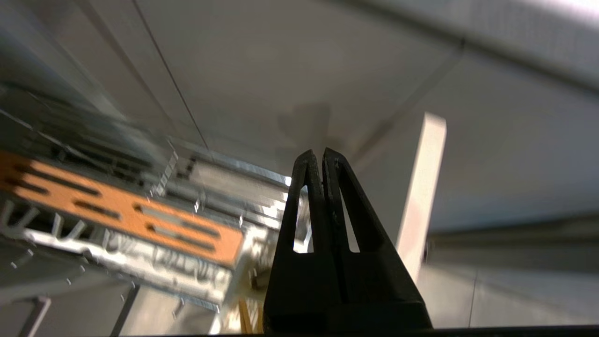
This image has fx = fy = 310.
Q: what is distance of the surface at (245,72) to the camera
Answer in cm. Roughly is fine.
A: 36 cm
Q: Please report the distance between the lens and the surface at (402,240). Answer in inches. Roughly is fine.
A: 7 in
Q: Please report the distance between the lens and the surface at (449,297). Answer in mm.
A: 940 mm
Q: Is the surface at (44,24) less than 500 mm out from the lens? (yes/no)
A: Yes
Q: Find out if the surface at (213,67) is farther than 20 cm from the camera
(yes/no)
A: Yes
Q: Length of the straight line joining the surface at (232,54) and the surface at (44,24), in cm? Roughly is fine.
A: 18 cm
